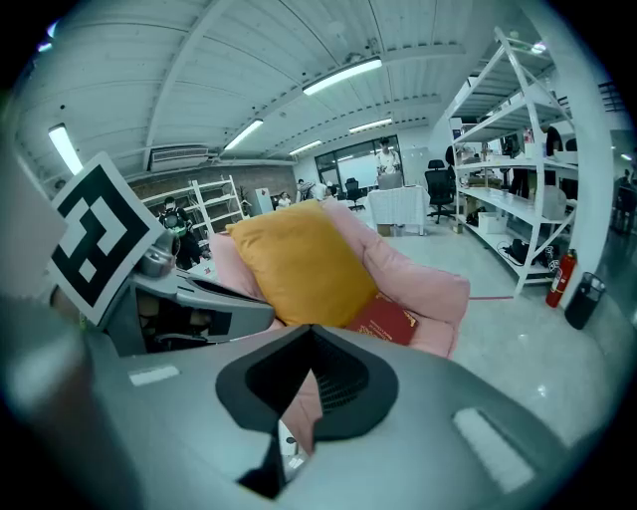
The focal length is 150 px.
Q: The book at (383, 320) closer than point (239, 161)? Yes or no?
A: Yes
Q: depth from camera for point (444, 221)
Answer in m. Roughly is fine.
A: About 2.33 meters
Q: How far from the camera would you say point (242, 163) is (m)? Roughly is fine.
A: About 3.95 meters
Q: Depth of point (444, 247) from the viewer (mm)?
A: About 1609 millimeters
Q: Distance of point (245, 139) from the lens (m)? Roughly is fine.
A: About 3.25 meters
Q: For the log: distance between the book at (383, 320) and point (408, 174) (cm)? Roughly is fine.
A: About 537 centimeters
